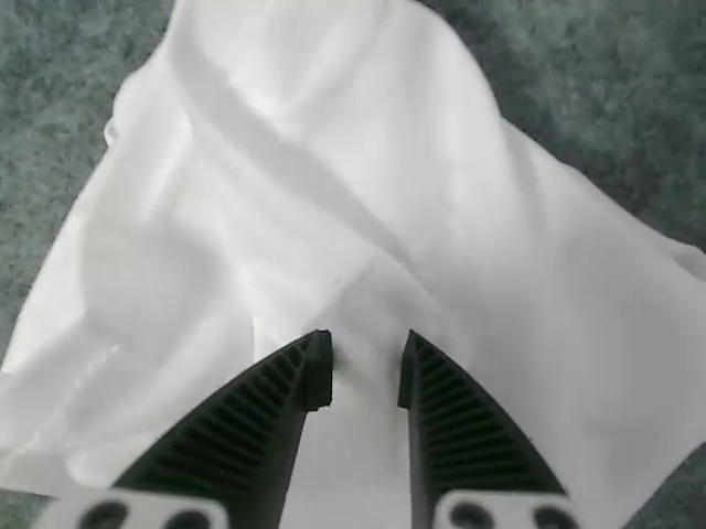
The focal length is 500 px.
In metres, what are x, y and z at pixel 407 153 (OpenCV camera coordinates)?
(0.011, -0.029, 0.128)

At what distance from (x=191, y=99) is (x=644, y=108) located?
11.8 cm

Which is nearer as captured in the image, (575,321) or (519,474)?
(519,474)

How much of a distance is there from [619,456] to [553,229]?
6.6cm

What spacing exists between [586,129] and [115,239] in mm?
129

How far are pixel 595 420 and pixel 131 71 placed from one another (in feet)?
0.519

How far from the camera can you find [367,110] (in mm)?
127

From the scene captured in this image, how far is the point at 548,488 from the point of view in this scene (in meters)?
0.082

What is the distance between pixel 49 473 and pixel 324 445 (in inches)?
3.13

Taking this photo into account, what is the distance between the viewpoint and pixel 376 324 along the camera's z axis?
0.438 ft

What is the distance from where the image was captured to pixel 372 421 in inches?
5.49

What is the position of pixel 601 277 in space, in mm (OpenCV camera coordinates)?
(63, 3, 132)

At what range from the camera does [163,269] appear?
0.440ft

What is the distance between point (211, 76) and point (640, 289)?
12.4 cm

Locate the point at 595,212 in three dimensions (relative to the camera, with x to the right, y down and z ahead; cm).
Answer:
(6.0, -1.4, 13.0)

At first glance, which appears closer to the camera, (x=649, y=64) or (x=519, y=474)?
(x=519, y=474)

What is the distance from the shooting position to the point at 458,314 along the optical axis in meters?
0.133

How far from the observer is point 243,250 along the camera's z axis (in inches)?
5.23

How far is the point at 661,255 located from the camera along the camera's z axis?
0.133 metres

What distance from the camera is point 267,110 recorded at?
0.127 meters

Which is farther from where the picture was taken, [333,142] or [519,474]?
[333,142]
